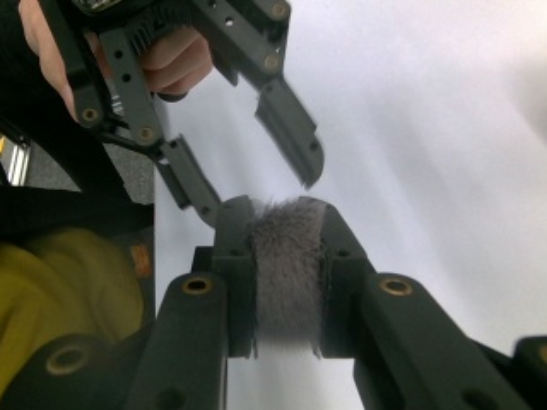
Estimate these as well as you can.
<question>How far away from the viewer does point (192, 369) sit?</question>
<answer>5.0 cm.</answer>
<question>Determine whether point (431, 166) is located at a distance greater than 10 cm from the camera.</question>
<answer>Yes.</answer>
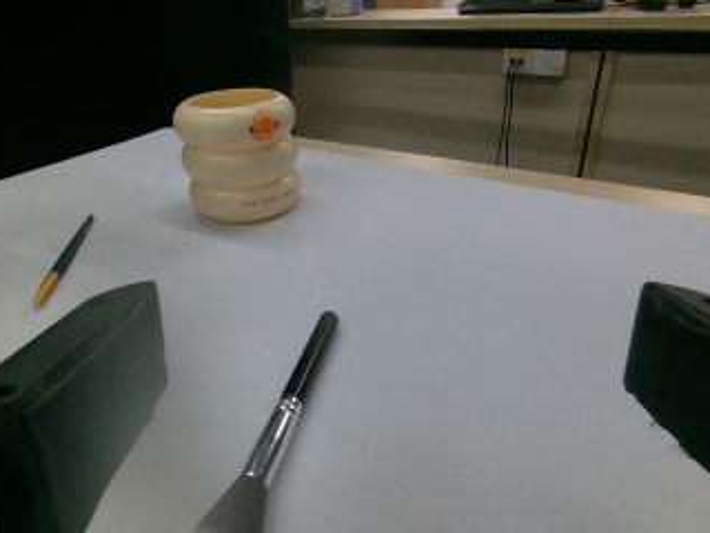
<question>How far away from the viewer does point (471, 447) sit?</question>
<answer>21.1 cm.</answer>
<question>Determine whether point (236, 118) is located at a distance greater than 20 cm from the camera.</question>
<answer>Yes.</answer>
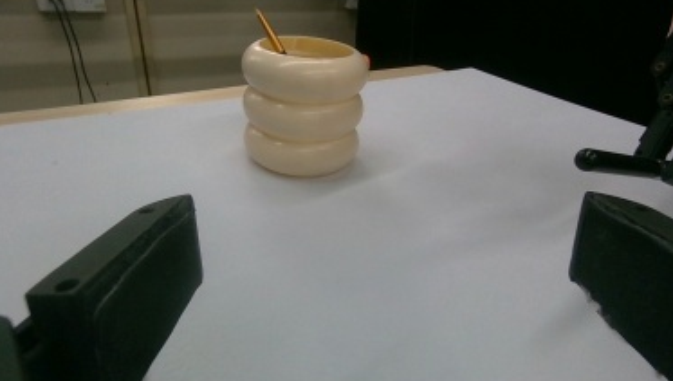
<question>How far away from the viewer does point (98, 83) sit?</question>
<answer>132.5 cm.</answer>
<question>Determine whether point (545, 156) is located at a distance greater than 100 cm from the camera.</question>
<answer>No.</answer>
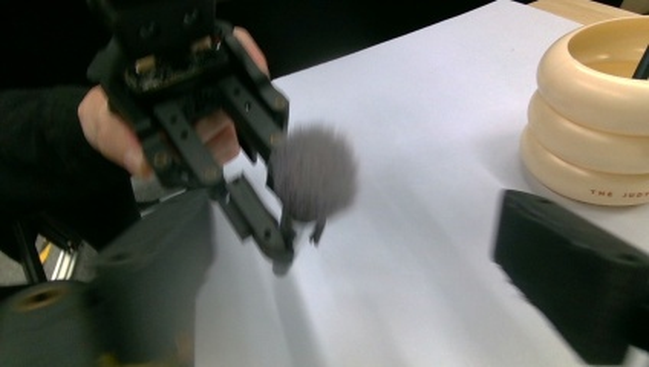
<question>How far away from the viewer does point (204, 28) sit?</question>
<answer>16.7 cm.</answer>
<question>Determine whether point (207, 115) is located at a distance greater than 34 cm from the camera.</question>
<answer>No.</answer>
